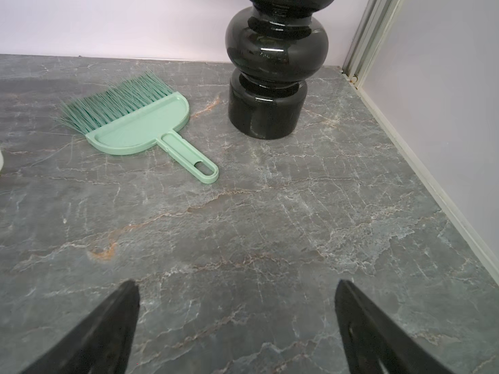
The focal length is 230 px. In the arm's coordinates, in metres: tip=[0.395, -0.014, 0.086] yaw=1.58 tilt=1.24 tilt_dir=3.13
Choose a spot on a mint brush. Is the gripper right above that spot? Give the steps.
Mint brush: pixel (137, 129)
Where the gripper would land: (231, 335)
Gap right in the picture ~ -0.109 m
Gap up in the picture ~ 0.176 m
Picture right, in the arm's axes = (cos(yaw), sin(yaw)) = (cos(1.58), sin(1.58)) = (-0.009, 1.000)
Picture up, in the arm's axes = (-sin(yaw), cos(yaw)) = (-1.000, -0.009)
Move = gap right * picture right + gap up * picture up = -0.109 * (-0.009, 1.000) + 0.176 * (-1.000, -0.009) = (-0.175, -0.111) m
Target = tip + move = (0.395, -0.014) + (-0.175, -0.111) = (0.220, -0.125) m
Distance to move = sqrt((-0.175)**2 + (-0.111)**2) = 0.207 m
Lined up (within 0.02 m)? 0.207 >= 0.02, so no
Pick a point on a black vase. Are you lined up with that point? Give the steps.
Black vase: pixel (275, 56)
Where the gripper would land: (231, 335)
Gap right in the picture ~ 0.034 m
Gap up in the picture ~ 0.179 m
Picture right, in the arm's axes = (cos(yaw), sin(yaw)) = (cos(1.58), sin(1.58)) = (-0.009, 1.000)
Picture up, in the arm's axes = (-sin(yaw), cos(yaw)) = (-1.000, -0.009)
Move = gap right * picture right + gap up * picture up = 0.034 * (-0.009, 1.000) + 0.179 * (-1.000, -0.009) = (-0.179, 0.032) m
Target = tip + move = (0.395, -0.014) + (-0.179, 0.032) = (0.216, 0.018) m
Distance to move = sqrt((-0.179)**2 + 0.032**2) = 0.182 m
Lined up (within 0.02 m)? 0.182 >= 0.02, so no
